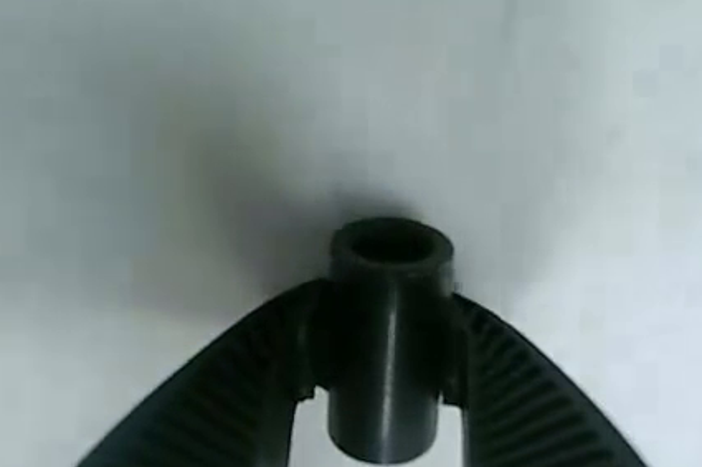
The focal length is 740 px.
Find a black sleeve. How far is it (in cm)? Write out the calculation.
Location: (390, 304)
Edge pixels: (385, 216), (385, 464)
Apparent size = 464 - 216 = 248 px
True size ≈ 4.5 cm
Depth = focal length * true size / apparent size = 740 * 4.5 / 248 = 13.4 cm
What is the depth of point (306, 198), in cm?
14.4
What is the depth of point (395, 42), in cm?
13.2
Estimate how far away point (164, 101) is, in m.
0.135
